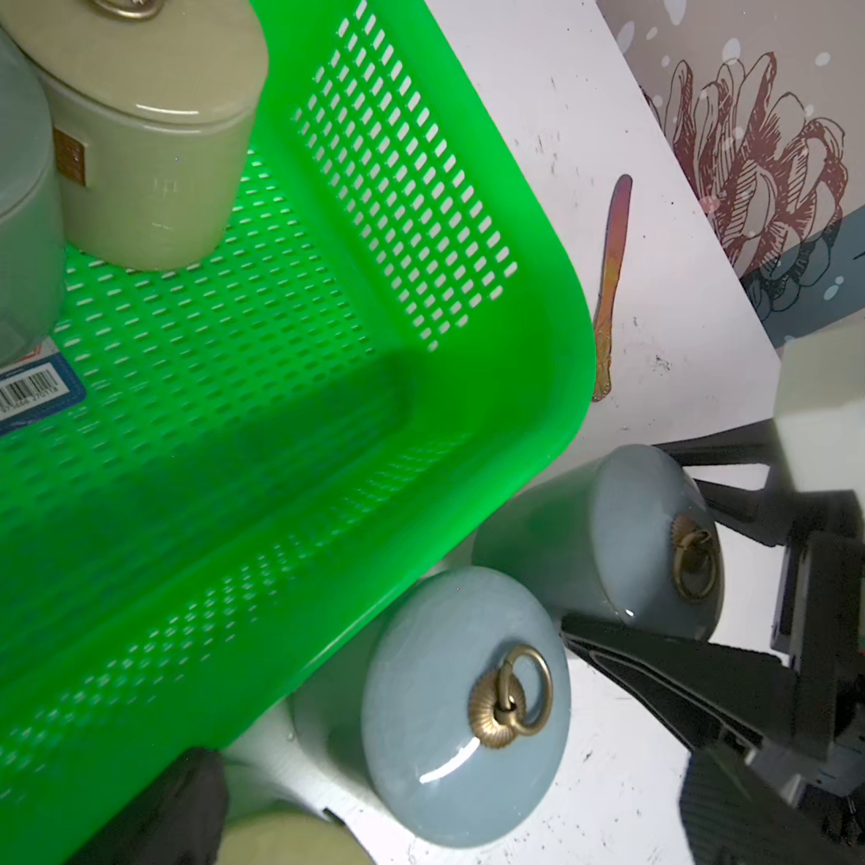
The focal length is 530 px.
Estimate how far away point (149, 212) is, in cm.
19.7
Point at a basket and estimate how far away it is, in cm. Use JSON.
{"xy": [42, 611], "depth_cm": 18.6}
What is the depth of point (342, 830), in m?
0.144
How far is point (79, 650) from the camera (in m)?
0.188
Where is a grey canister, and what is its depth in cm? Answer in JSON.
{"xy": [606, 539], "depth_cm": 19.7}
